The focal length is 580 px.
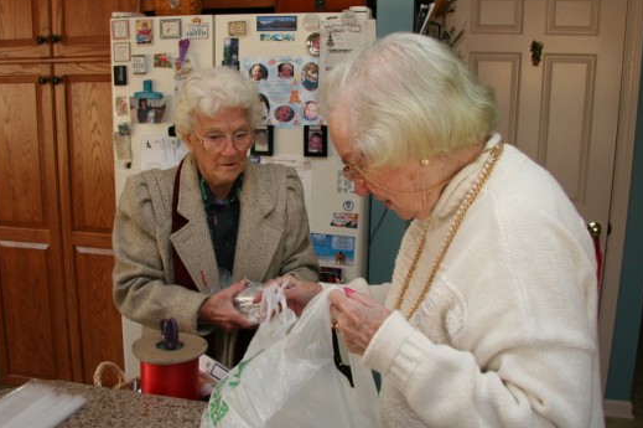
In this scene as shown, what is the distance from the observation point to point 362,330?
0.87 meters

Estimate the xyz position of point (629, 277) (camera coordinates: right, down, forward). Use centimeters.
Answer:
(148, 30, 288)

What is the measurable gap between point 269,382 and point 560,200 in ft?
1.63

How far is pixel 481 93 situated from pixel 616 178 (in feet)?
7.40

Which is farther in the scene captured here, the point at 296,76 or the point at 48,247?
the point at 48,247

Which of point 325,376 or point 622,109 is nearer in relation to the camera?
point 325,376

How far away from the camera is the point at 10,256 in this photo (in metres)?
2.82

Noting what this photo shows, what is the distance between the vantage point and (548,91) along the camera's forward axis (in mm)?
2882

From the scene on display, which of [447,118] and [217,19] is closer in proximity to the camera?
[447,118]

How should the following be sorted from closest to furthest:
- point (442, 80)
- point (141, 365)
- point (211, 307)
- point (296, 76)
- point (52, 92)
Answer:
point (442, 80) < point (141, 365) < point (211, 307) < point (296, 76) < point (52, 92)

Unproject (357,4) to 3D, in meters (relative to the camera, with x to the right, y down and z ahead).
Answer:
(0.13, -0.78, 2.16)

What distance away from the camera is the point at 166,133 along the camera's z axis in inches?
90.6

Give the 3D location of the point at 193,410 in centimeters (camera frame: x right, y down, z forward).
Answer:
(-23, 34, 102)

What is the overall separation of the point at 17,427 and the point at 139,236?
66 cm

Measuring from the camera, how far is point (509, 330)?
2.49 ft

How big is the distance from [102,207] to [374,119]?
2.10 meters

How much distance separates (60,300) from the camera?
2.78 meters

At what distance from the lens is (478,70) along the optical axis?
292 cm

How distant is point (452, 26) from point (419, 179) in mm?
2177

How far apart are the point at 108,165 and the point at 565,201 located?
2.22m

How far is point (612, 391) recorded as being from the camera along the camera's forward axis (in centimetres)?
302

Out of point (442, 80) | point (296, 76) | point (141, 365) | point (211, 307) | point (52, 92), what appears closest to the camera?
point (442, 80)

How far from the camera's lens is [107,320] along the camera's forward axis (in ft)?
8.97
